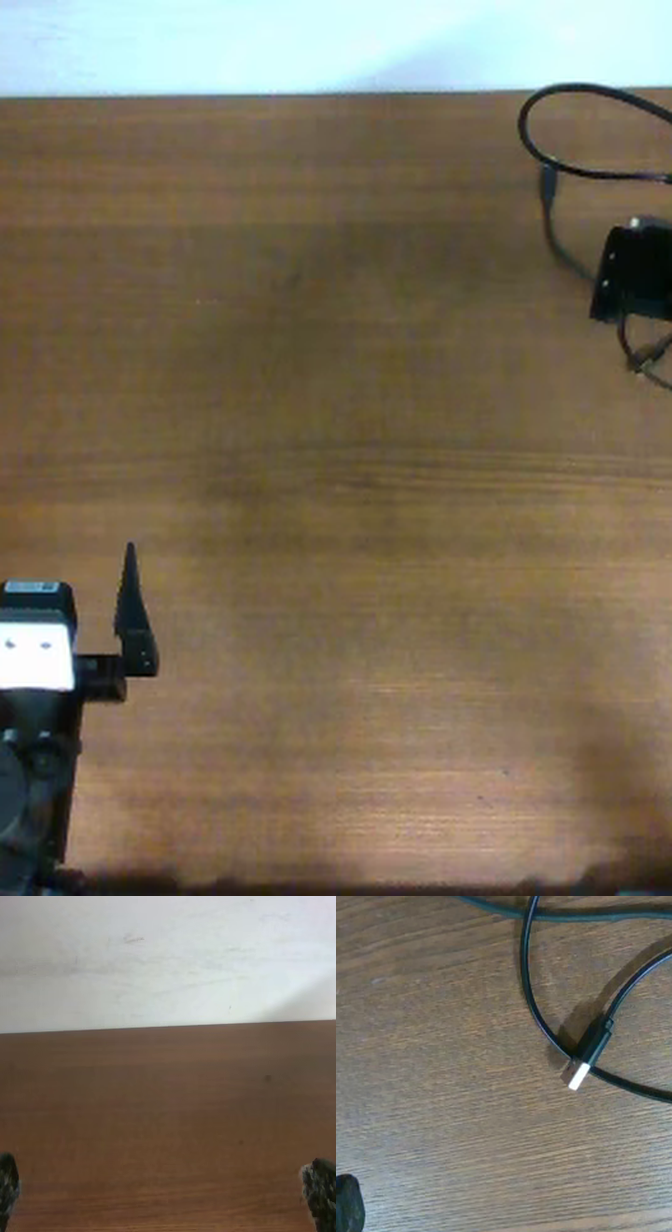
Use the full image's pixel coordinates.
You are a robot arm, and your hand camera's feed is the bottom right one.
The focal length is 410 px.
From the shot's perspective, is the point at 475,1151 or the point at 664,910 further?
the point at 475,1151

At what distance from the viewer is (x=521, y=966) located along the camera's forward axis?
0.605 feet

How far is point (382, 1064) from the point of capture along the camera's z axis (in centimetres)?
21.2

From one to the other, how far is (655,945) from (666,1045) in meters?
0.05

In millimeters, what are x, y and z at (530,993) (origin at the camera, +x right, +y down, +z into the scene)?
(12, -32, 187)

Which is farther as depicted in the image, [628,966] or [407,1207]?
[407,1207]

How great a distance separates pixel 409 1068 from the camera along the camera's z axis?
0.21 m

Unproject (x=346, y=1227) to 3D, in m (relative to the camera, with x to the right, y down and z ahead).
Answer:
(-0.033, 0.035, 0.095)

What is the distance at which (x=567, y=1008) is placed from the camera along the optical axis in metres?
0.19

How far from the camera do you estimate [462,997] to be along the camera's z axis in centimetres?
19.6

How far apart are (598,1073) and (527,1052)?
0.115 feet

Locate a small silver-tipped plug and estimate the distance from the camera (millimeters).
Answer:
[588, 1060], 183 millimeters

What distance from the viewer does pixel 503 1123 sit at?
8.15 inches

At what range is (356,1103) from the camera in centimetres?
21.9

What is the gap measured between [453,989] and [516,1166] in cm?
9.2

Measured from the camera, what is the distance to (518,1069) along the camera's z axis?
199 millimetres

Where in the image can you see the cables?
(644, 912)

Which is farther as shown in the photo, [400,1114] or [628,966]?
[400,1114]
